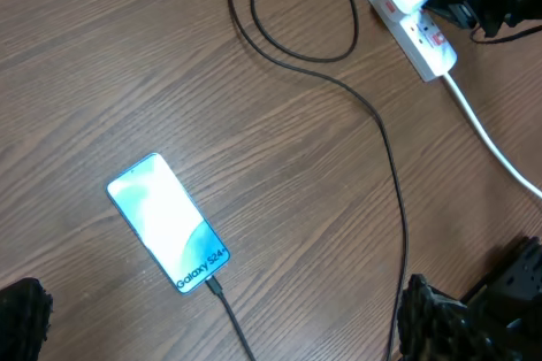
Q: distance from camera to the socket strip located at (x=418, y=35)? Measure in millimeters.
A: around 559 mm
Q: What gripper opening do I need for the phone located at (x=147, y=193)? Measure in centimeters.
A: around 7.5 cm
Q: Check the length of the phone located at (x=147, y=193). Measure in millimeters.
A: around 158 mm
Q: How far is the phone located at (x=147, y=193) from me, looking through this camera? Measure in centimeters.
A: around 44.3 cm
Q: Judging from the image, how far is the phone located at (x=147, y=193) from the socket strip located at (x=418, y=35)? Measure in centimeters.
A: around 46.0 cm
